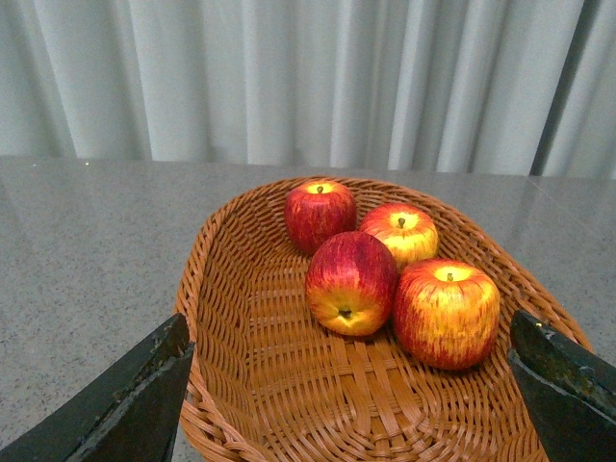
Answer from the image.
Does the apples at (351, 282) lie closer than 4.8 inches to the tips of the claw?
no
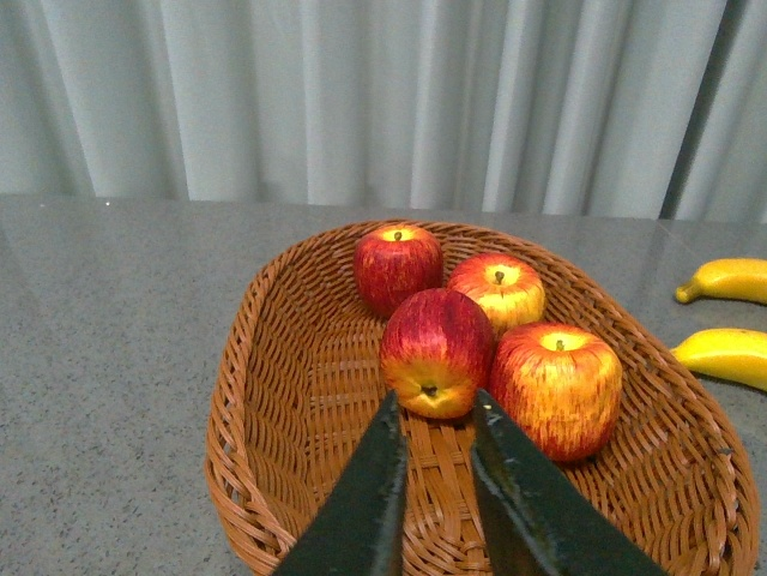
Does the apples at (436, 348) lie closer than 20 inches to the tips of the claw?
yes
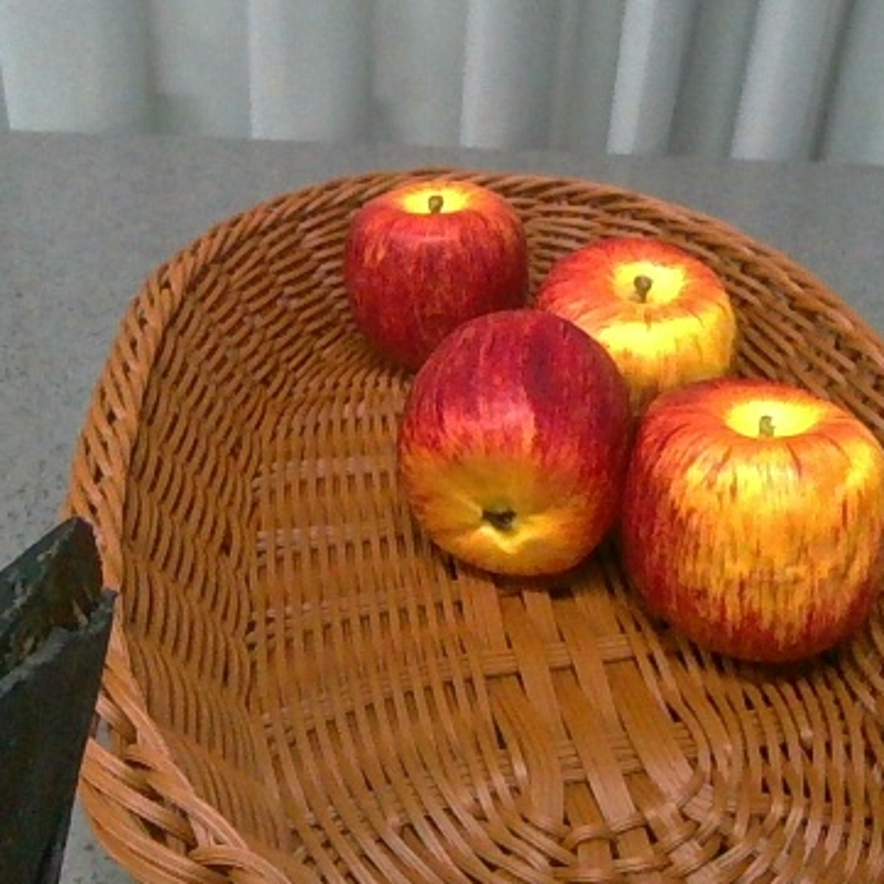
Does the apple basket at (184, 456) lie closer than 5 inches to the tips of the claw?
no
